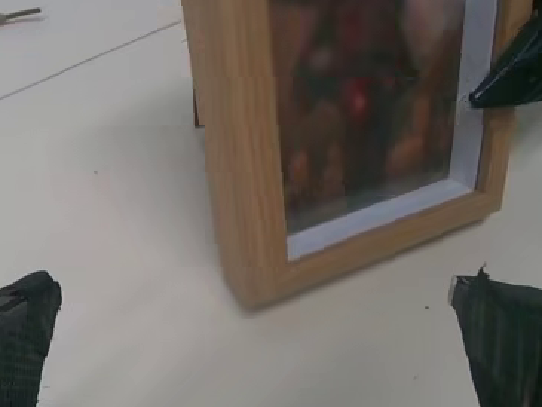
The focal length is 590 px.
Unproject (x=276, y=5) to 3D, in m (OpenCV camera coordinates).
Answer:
(0.001, -0.054, 0.164)

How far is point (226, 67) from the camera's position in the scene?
158 millimetres

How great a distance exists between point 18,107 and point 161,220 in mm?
96

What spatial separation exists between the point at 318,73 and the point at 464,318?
0.332ft

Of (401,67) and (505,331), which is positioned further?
(401,67)

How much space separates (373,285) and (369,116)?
2.36 inches

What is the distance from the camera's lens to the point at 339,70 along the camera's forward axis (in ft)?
0.612

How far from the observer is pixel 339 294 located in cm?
21.0

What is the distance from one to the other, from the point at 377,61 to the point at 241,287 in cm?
8.6

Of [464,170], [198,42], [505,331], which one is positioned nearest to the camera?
[505,331]

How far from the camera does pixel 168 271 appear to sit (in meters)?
0.206

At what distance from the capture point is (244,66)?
0.523 feet

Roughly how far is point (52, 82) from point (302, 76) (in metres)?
0.147

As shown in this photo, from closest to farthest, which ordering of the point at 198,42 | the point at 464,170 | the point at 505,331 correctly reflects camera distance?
1. the point at 505,331
2. the point at 198,42
3. the point at 464,170

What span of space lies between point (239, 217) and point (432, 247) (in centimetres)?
8.6

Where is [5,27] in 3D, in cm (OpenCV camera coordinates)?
(-14.4, -9.6, 31.0)

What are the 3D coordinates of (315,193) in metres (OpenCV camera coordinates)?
(0.015, -0.003, 0.202)

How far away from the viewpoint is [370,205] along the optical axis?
220mm

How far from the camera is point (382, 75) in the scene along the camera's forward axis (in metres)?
0.197

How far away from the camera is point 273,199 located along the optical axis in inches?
7.26

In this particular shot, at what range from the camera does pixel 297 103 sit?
18.2 cm

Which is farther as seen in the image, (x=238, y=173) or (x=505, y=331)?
(x=238, y=173)
